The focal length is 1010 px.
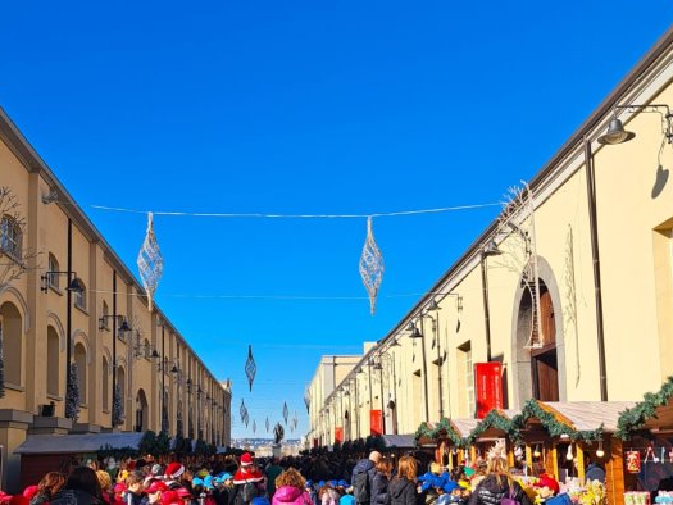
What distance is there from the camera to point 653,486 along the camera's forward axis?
14.7 meters

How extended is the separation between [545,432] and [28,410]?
13.1 metres

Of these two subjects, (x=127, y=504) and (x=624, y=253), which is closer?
(x=127, y=504)

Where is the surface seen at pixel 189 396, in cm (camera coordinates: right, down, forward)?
(-1023, 1001, 7000)

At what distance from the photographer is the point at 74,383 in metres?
29.6

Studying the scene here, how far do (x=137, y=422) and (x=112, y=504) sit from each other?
3749cm

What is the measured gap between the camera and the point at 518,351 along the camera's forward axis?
26.1 metres

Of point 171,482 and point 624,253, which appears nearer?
point 171,482

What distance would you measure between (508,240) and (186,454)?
47.5 feet

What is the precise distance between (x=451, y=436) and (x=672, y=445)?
9692 millimetres

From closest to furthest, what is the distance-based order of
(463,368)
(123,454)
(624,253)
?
(624,253) < (123,454) < (463,368)

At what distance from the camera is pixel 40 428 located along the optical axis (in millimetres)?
24998

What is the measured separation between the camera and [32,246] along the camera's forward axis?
25.0 meters

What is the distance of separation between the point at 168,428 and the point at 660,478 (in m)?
42.1

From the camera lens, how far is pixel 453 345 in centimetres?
3502

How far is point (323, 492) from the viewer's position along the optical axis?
15.7 m

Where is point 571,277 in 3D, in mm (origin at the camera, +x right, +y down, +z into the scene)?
(4907, 524, 21469)

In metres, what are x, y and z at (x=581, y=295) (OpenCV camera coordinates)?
(4.97, 0.87, 20.86)

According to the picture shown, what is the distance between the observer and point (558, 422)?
51.3ft

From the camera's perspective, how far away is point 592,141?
64.5 feet

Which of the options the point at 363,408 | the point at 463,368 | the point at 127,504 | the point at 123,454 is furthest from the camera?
the point at 363,408

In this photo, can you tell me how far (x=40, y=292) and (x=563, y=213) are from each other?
13.1 metres

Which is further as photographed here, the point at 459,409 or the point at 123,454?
the point at 459,409
